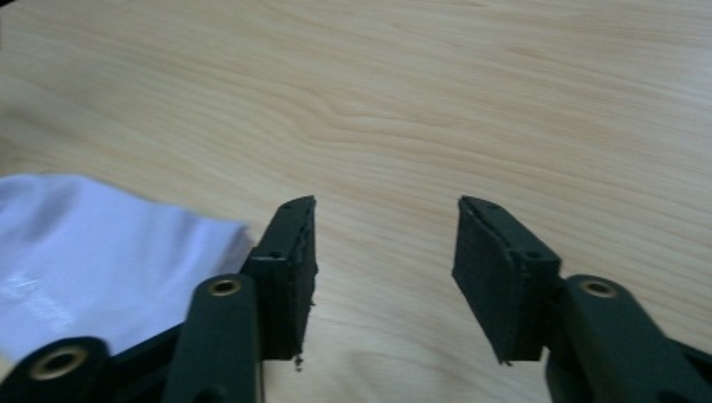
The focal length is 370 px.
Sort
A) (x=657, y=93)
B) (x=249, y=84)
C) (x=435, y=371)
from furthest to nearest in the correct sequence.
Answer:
(x=249, y=84)
(x=657, y=93)
(x=435, y=371)

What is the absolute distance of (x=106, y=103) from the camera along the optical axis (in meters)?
0.26

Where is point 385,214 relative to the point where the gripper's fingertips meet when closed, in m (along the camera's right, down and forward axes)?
(0.005, 0.000, 0.061)

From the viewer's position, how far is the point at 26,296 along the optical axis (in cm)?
16.5

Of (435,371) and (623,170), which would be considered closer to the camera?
(435,371)

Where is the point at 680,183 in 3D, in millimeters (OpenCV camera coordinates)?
(148, -8, 165)

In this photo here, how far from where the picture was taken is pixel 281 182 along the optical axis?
0.19m

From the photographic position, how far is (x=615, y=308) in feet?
0.20

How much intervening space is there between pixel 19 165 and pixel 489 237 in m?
0.29

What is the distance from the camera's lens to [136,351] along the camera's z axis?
0.06 meters

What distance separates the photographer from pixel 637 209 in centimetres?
15.9

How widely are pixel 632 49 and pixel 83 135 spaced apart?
360 millimetres

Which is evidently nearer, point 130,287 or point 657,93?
point 130,287

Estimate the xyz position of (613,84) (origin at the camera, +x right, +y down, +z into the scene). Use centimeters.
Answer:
(15.0, -6.8, 21.1)

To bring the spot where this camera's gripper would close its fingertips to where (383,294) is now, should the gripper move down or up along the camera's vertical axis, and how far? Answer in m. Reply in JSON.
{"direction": "down", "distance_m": 0.032}

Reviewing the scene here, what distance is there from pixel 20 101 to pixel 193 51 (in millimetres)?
133

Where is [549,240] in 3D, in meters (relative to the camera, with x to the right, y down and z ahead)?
(0.083, 0.017, 0.155)

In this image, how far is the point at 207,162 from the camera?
0.21 meters

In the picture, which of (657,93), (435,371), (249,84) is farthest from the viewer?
(249,84)

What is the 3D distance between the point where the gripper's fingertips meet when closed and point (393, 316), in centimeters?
5.0

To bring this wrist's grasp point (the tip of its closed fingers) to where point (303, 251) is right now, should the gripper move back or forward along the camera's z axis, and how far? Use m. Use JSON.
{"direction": "back", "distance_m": 0.034}

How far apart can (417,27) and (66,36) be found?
1.063 ft

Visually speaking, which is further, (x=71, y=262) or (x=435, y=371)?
(x=71, y=262)

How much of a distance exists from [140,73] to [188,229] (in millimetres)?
179

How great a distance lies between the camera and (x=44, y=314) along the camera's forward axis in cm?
15.9

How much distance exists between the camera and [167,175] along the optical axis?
0.681ft

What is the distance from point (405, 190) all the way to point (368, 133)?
0.154 feet
